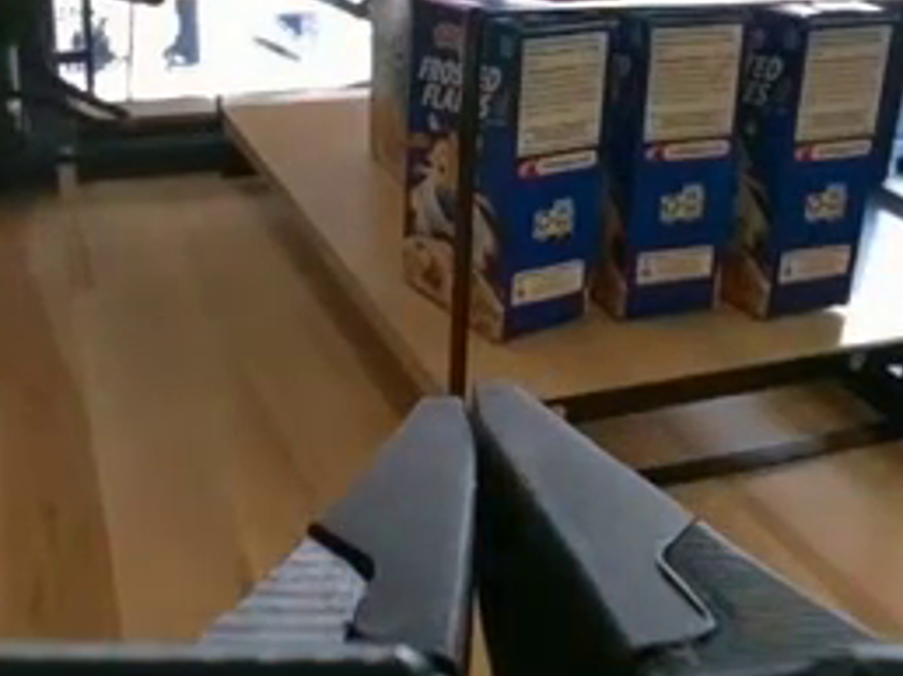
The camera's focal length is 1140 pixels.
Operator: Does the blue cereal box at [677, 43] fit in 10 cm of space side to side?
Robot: Yes.
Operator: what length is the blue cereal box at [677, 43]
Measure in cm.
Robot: 11.8
